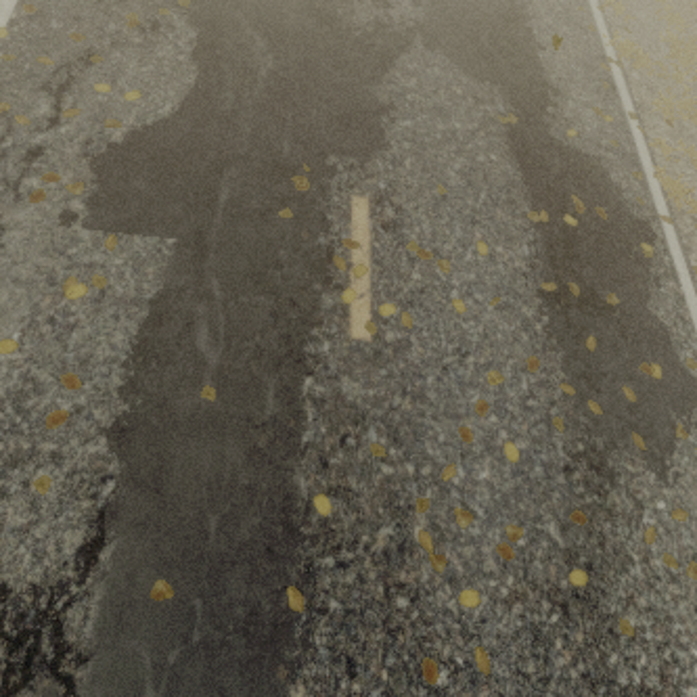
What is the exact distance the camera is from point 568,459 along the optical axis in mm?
5643

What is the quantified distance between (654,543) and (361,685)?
2.60 m

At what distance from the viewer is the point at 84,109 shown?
6.02m

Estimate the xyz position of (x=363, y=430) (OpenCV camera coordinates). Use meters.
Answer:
(0.12, 0.59, 5.28)

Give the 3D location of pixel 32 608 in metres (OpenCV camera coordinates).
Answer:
(-1.88, 1.50, 4.37)

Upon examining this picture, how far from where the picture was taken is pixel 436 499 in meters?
5.20

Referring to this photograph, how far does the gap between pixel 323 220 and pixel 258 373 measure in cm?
162

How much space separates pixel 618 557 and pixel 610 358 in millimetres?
1746

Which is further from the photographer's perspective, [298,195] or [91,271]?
[298,195]

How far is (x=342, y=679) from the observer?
4570mm

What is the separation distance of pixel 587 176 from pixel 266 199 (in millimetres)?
3712

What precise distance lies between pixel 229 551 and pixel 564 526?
8.32 ft

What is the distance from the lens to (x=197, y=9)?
689 cm

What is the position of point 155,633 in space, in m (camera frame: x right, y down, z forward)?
(-1.16, 1.68, 4.44)

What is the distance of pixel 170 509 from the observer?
4.75 metres

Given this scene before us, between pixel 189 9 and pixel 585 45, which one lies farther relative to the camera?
pixel 585 45

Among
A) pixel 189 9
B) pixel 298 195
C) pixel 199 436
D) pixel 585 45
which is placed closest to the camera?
pixel 199 436

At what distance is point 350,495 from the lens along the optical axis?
506 centimetres

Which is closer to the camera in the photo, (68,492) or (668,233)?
(68,492)

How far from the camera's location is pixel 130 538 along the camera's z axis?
4625 millimetres

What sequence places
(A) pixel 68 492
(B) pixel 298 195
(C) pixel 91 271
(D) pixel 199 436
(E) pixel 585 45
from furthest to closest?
(E) pixel 585 45, (B) pixel 298 195, (C) pixel 91 271, (D) pixel 199 436, (A) pixel 68 492

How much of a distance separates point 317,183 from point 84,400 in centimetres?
279

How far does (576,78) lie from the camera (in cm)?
806
